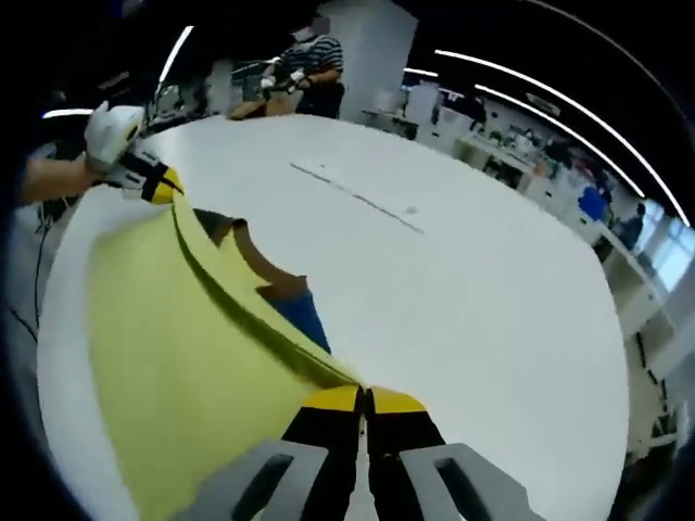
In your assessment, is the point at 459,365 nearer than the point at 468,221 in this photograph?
Yes

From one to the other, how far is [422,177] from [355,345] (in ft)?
1.380

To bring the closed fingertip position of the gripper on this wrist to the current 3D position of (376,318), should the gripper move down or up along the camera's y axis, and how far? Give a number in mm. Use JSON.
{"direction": "up", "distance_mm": 25}

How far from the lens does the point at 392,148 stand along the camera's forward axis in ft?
2.016

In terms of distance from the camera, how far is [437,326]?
0.607ft

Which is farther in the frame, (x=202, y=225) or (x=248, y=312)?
(x=202, y=225)

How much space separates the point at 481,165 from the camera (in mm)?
3543

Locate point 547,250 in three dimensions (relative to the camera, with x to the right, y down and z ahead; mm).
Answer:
(376, -60, 348)

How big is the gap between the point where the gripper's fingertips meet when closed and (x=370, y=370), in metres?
0.024

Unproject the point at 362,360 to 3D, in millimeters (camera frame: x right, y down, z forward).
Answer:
(1, 56, 154)

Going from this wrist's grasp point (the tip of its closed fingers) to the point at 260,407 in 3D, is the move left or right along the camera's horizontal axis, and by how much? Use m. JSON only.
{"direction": "left", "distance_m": 0.069}

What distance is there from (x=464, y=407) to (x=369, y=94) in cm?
300.8

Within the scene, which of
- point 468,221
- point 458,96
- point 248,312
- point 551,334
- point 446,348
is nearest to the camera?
point 248,312

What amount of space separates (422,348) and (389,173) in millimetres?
378

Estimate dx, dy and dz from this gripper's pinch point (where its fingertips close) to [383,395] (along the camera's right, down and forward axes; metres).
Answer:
(-0.001, -0.003, -0.033)

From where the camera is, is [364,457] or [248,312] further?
[248,312]

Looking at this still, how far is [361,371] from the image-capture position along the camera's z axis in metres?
0.148

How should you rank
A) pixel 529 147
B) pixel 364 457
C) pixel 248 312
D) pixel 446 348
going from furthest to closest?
pixel 529 147 → pixel 446 348 → pixel 248 312 → pixel 364 457

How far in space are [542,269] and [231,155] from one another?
0.668 metres

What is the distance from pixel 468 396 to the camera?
14.2 centimetres

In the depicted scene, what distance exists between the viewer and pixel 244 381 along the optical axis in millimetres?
116

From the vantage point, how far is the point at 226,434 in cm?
9.4

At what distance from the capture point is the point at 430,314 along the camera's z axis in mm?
193

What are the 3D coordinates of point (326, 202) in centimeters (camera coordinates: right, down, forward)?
(-4.6, -10.7, 30.2)

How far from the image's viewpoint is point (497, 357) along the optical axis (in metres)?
0.169

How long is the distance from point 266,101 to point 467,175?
3.524 ft

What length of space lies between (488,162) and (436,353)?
491.6 centimetres
